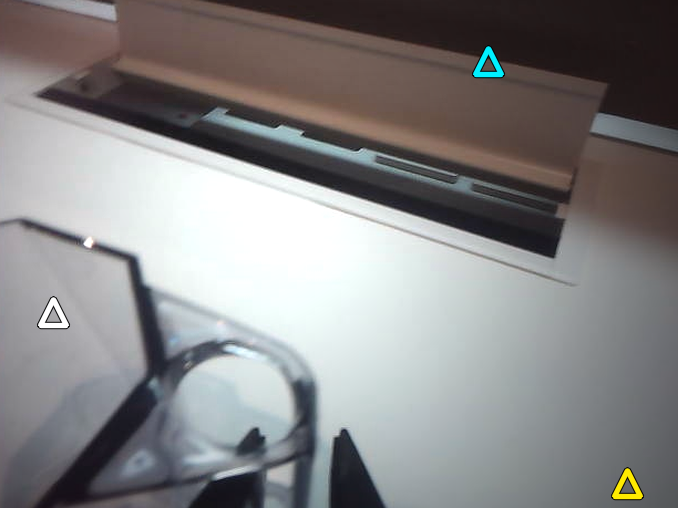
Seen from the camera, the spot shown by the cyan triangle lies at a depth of 29.8 centimeters.
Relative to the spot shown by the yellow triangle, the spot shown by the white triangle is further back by 5.3 centimeters.
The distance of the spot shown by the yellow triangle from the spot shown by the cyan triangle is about 23.0 centimeters.
